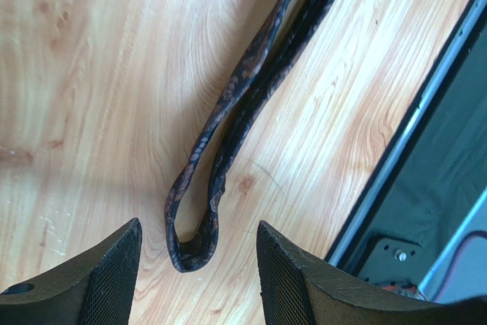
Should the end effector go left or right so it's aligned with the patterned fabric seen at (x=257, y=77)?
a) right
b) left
a) right
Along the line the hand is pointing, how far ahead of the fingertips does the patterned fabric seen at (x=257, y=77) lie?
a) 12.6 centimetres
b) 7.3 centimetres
a) 12.6 centimetres
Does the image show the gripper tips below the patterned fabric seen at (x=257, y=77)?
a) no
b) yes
b) yes
